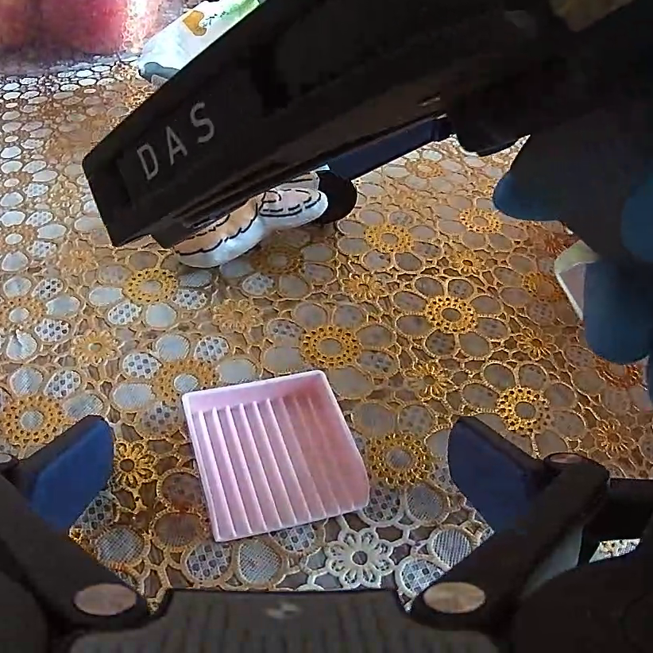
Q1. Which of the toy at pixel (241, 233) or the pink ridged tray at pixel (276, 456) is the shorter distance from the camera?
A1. pink ridged tray

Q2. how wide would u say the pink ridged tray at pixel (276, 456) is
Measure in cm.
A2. 4.2

